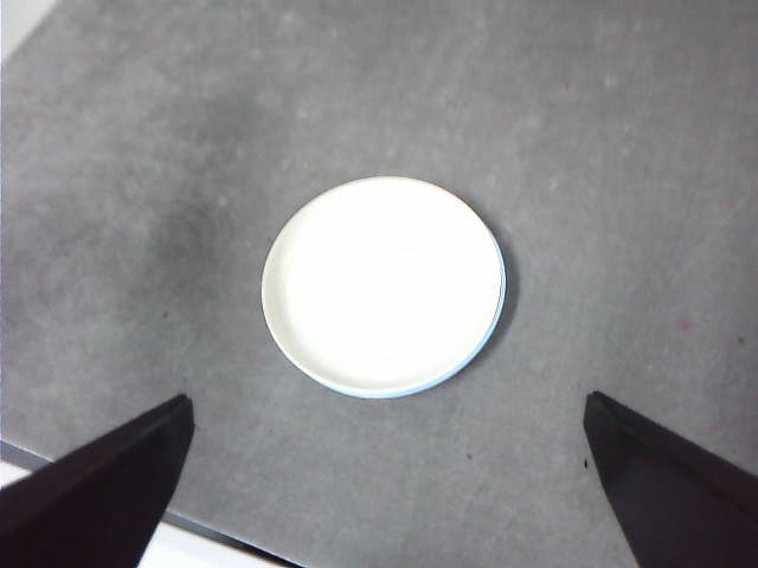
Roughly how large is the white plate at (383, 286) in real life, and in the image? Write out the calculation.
Physical size ≈ 20.1 cm
Opposite edges: (301, 368), (465, 204)
Size in the image = √((465 - 301)² + (368 - 204)²) = 232 px
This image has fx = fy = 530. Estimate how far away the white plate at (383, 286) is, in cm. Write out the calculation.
Distance from the camera = focal length × physical size / size in the image = 530 × 20.1 / 232 = 45.9 cm
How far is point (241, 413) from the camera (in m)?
0.453
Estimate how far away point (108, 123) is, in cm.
66.1
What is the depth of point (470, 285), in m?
0.459
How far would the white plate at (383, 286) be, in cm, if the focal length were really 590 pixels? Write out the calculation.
Distance from the camera = focal length × physical size / size in the image = 590 × 20.1 / 232 = 51.1 cm
